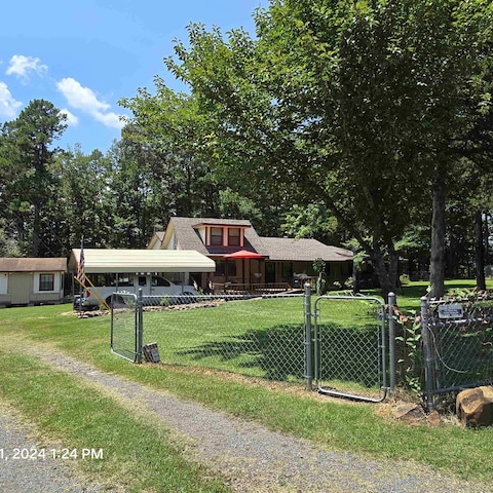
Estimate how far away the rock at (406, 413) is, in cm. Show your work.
Edges: (392, 412), (424, 413)
Real span: about 34.2 cm
Apparent span = sqrt((424 - 392)^2 + (413 - 412)^2) = 32 px
Focal length: about 420 px
Distance = focal length * real span / apparent span = 420 * 34.2 / 32 = 448.9 cm
